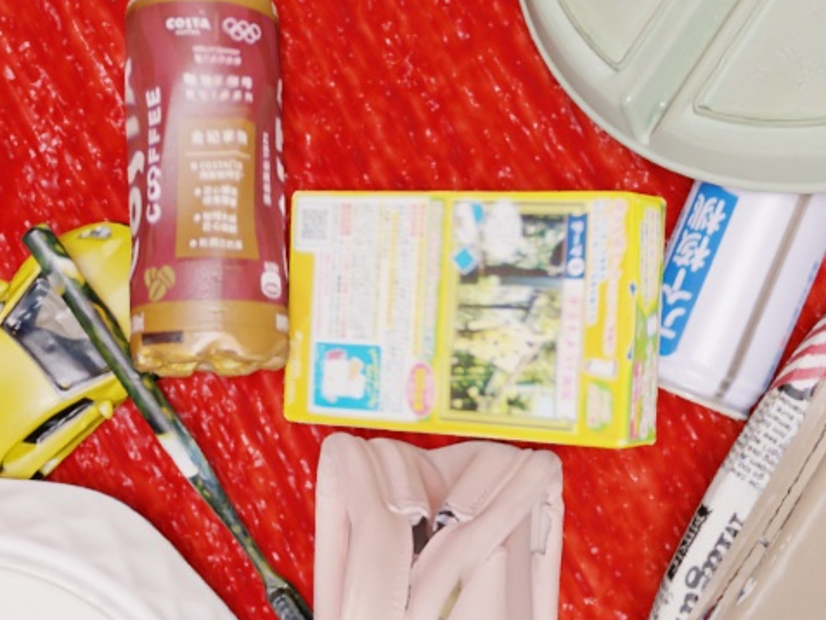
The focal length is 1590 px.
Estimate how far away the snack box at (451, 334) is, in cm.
57.0
